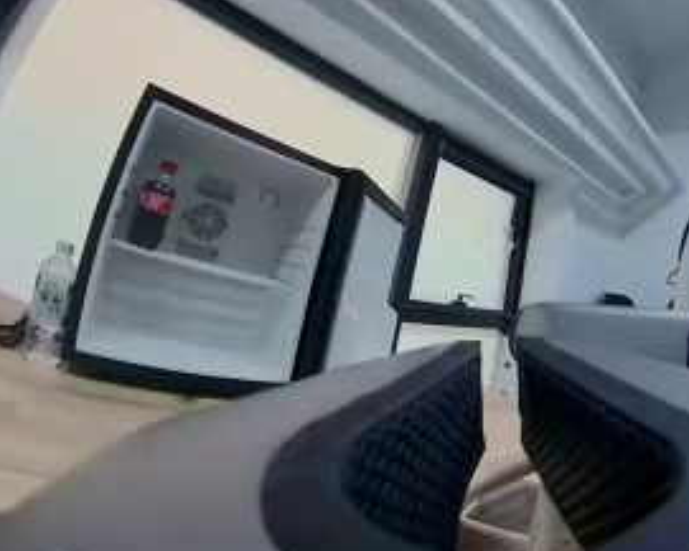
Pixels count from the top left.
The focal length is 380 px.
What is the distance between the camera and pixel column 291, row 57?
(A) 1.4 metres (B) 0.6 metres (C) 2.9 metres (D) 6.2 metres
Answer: (A)
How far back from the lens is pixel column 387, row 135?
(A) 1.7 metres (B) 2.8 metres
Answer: (A)
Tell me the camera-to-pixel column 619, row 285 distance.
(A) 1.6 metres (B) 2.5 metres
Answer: (B)
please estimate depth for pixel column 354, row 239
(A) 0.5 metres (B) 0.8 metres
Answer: (B)
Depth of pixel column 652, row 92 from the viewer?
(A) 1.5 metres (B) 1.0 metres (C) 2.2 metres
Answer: (C)
